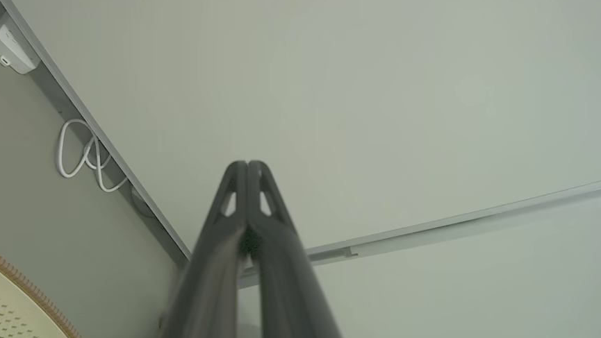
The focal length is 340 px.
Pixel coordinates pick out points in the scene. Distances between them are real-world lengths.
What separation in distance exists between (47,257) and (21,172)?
0.163m

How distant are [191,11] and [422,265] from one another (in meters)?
0.855

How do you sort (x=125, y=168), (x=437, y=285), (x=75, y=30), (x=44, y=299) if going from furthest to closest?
1. (x=437, y=285)
2. (x=125, y=168)
3. (x=75, y=30)
4. (x=44, y=299)

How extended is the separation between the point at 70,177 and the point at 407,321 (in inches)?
41.35

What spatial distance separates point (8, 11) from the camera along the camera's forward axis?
1.734ft

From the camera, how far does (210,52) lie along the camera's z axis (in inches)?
23.89

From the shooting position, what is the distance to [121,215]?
0.799m

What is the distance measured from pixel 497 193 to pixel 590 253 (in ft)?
1.172

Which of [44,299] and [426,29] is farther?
[426,29]

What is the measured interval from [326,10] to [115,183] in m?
0.638

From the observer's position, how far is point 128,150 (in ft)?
2.365

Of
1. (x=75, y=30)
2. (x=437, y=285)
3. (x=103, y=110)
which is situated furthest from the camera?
(x=437, y=285)

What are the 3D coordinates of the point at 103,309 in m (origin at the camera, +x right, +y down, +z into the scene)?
(-0.405, 0.295, 0.668)

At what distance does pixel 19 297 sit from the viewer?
0.375m

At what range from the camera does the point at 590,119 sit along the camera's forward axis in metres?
0.720

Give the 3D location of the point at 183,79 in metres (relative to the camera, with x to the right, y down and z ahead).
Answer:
(-0.227, -0.176, 0.632)

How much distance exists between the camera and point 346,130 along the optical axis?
0.723 meters

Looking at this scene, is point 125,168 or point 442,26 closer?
point 442,26

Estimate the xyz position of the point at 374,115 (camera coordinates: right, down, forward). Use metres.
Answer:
(0.150, -0.110, 0.706)

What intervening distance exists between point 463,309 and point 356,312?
1.031 ft

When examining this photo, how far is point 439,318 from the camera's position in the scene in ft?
3.679

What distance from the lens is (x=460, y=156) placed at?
0.772 meters
